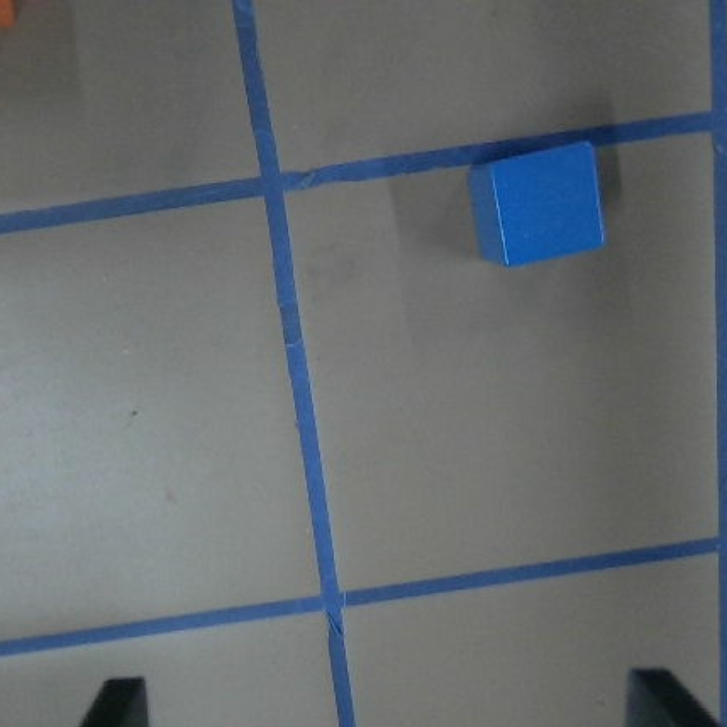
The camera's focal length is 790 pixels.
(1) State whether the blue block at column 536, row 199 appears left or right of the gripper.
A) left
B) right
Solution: B
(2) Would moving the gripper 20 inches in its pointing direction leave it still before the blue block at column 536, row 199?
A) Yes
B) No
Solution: B
